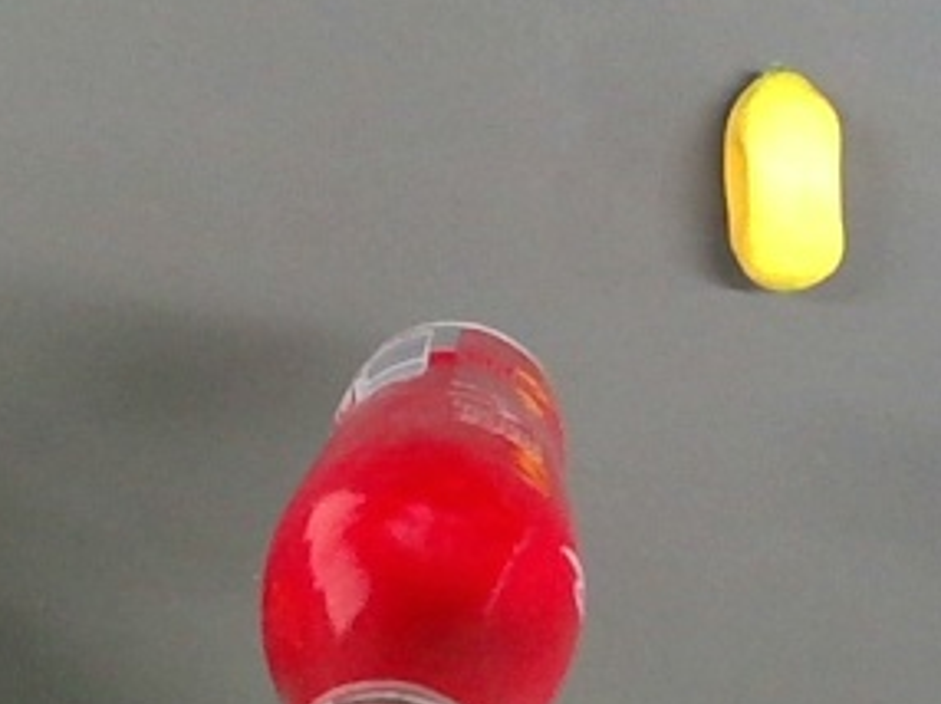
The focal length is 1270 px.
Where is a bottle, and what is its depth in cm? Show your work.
Position in the image: (422, 593)
Edges: (260, 618), (551, 701)
Apparent size = √((551 - 260)² + (701 - 618)²) = 303 px
Actual size ≈ 4.3 cm
Distance from the camera = focal length × actual size / apparent size = 1270 × 4.3 / 303 = 18.0 cm
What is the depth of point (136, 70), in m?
0.520
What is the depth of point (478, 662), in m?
0.163
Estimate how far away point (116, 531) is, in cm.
58.4
